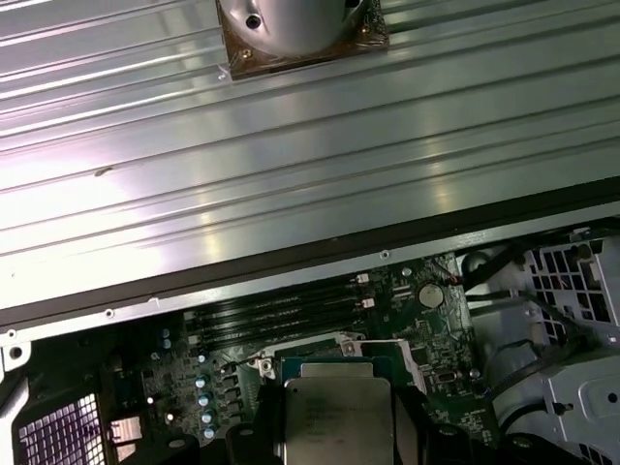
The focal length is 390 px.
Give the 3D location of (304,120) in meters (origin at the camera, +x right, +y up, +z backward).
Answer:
(-0.004, 0.116, -0.380)

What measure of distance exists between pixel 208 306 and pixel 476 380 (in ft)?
0.77

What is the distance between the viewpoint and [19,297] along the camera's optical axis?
37.4cm

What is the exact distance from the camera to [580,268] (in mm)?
268

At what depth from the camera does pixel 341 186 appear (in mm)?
372

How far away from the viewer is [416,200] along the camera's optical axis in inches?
14.48

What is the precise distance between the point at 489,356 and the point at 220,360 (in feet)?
0.77

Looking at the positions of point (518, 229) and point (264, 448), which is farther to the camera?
point (518, 229)

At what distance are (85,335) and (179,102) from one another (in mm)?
245

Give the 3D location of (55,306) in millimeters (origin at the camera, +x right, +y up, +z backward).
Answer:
(-124, -34, -187)

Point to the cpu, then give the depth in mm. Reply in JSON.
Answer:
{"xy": [336, 416], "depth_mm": 149}

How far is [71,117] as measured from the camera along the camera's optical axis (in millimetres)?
390

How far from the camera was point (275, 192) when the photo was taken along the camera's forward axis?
0.37 metres

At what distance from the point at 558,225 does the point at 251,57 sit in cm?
31.3

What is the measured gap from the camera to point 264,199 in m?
0.37

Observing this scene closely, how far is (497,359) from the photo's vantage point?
0.33m

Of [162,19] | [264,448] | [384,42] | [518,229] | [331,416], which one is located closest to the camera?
[264,448]

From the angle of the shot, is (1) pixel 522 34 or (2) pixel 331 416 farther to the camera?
(1) pixel 522 34
